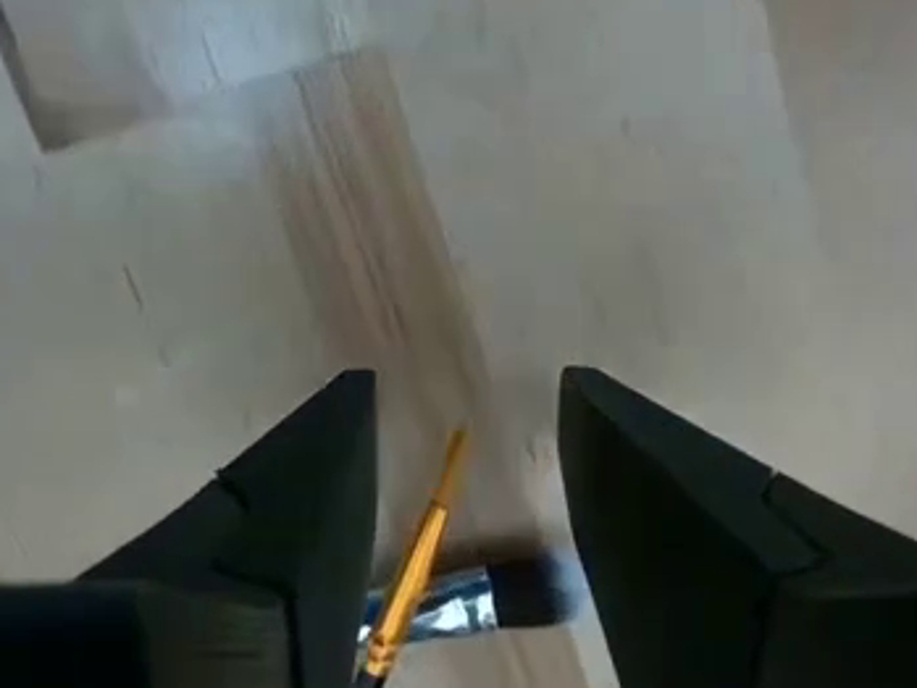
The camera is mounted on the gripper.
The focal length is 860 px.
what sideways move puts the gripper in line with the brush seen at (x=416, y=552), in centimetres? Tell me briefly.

Should be 0.9 centimeters left.

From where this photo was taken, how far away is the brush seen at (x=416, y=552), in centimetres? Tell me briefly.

About 11.5 centimeters.

